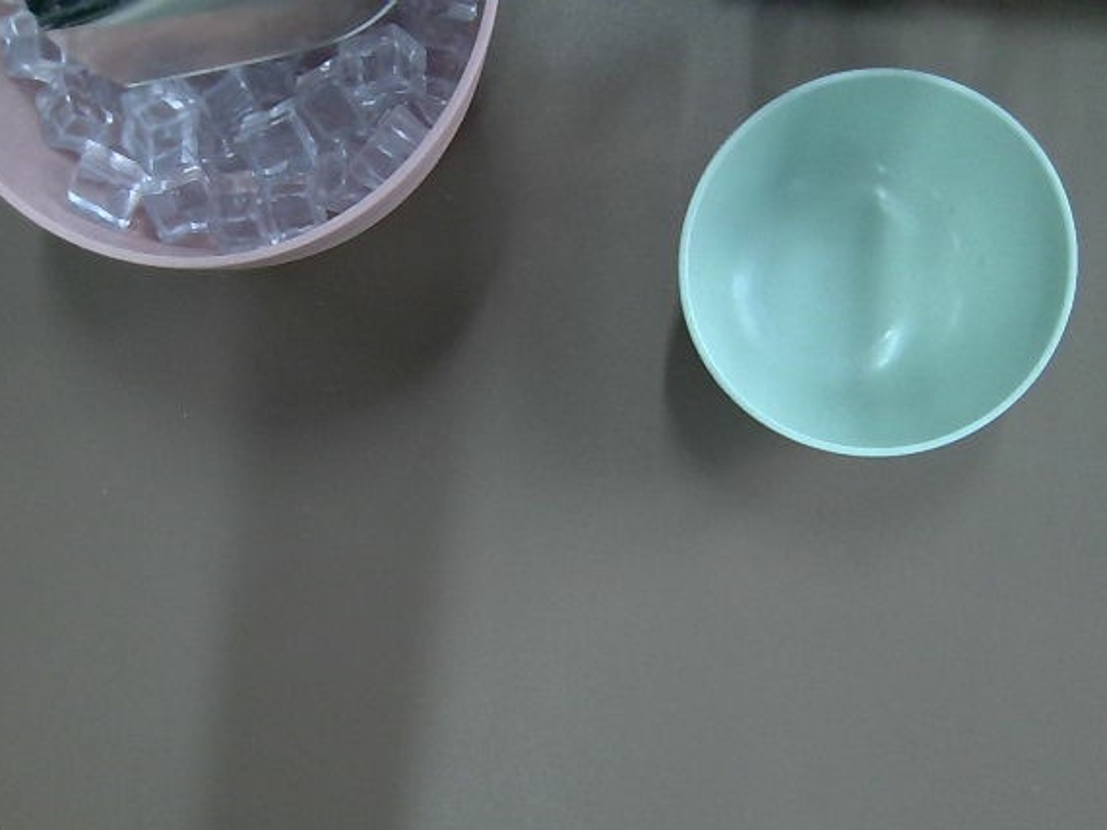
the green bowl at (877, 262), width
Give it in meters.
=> Approx. 0.137m.
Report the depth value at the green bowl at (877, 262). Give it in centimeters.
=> Approx. 36.4cm.
